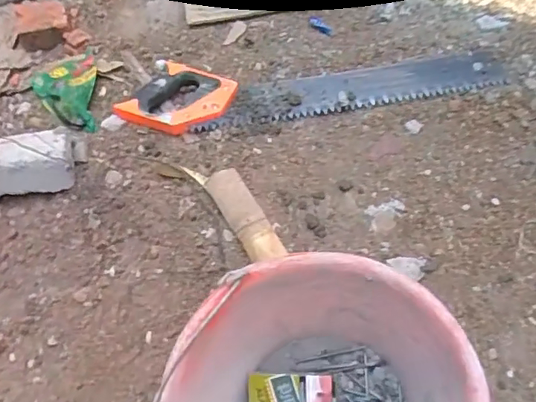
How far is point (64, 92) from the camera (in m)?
0.726
